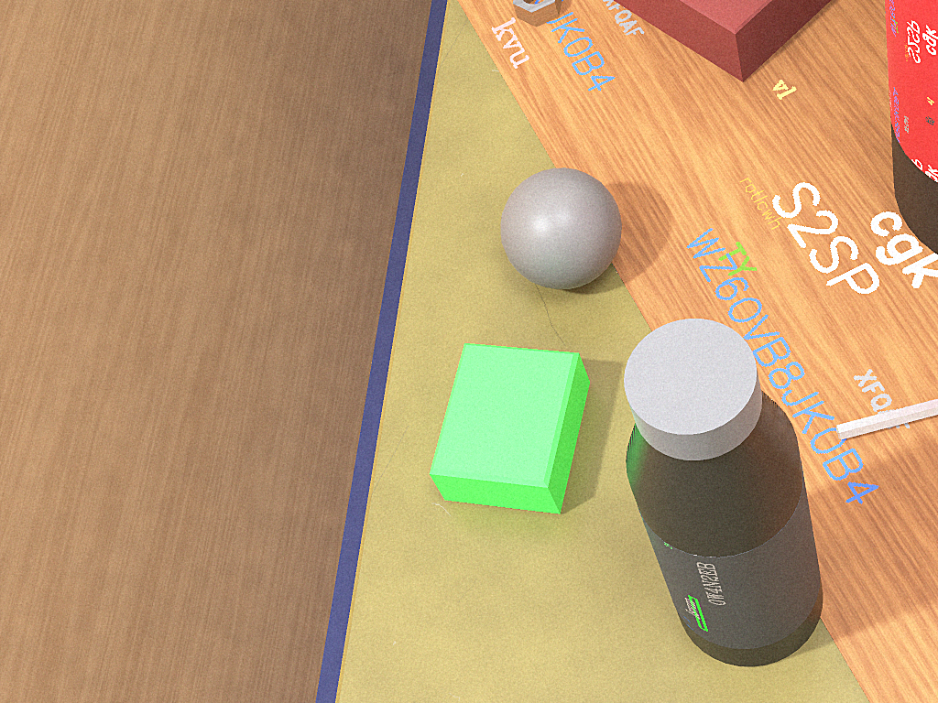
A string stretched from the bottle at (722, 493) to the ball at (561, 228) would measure 0.16 m.
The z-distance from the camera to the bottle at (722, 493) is 0.39 m.
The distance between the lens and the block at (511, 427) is 0.51 m.
